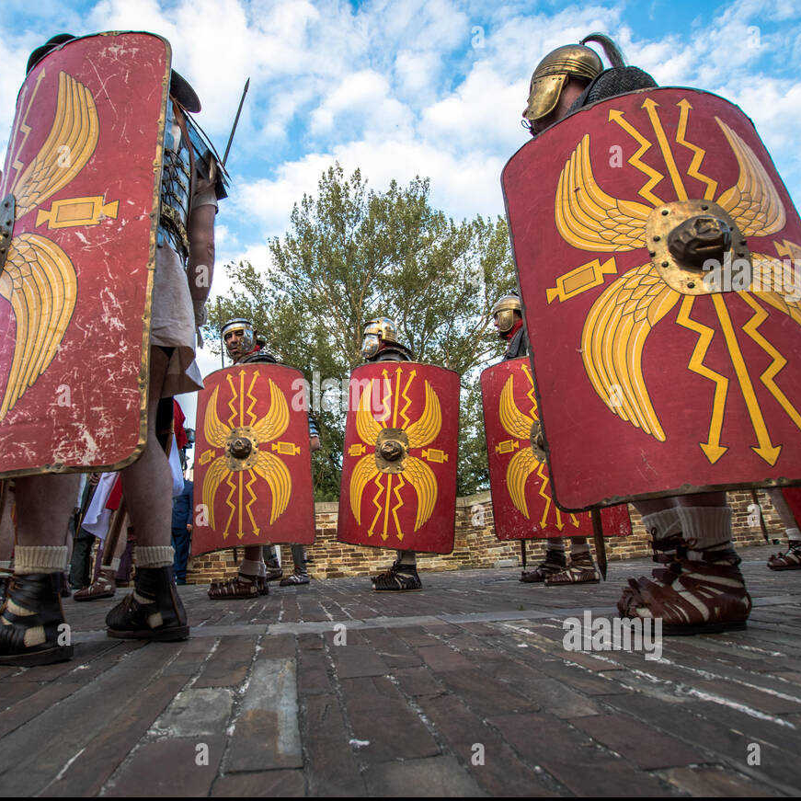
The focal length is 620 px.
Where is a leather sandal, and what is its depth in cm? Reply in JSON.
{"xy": [14, 627], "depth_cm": 117.6}
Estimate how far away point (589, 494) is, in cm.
124.6
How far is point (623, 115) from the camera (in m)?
1.320
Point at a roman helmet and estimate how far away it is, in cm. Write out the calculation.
Location: (557, 78)
Edges: (523, 115), (588, 48)
Size in pixels = √((588 − 523)² + (115 − 48)²) = 93 px
Real size ≈ 25.2 cm
Depth = focal length × real size ÷ size in pixels = 620 × 25.2 ÷ 93 = 168.0 cm
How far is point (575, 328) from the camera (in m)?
1.305
